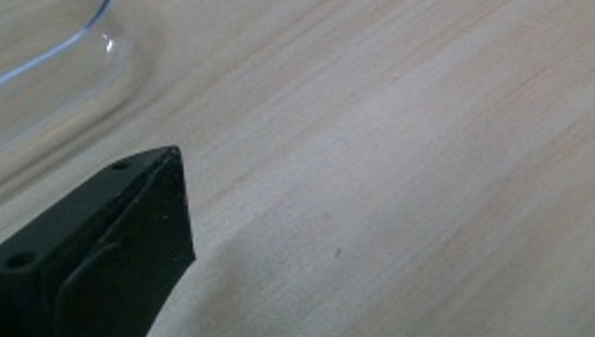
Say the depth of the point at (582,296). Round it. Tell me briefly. The range from the camera to the point at (582,296) is 13 centimeters.
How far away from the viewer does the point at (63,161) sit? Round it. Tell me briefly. The distance between the lens and the point at (63,161) is 15 centimeters.
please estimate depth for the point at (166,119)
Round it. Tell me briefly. The camera sees the point at (166,119) at a depth of 15 centimeters.
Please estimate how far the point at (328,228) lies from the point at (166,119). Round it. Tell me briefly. The distance separating the point at (328,228) and the point at (166,119) is roughly 6 centimeters.
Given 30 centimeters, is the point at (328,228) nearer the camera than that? Yes
